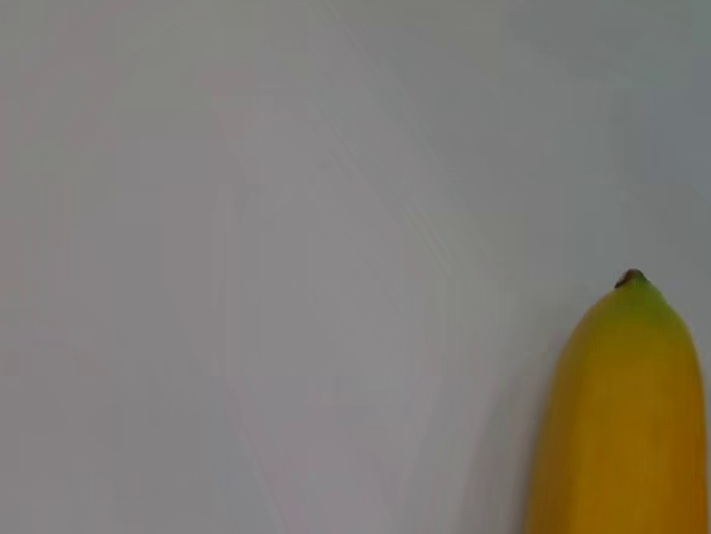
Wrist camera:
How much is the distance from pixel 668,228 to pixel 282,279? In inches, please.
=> 4.3 in.
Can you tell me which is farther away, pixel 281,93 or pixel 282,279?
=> Pixel 281,93.
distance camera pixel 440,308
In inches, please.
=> 9.5 in.
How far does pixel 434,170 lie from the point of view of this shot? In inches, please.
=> 10.5 in.
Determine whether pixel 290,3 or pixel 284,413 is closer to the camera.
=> Pixel 284,413.
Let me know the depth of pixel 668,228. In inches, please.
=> 10.1 in.
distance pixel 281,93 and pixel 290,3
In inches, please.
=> 1.7 in.
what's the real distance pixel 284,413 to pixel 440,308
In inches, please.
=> 2.0 in.
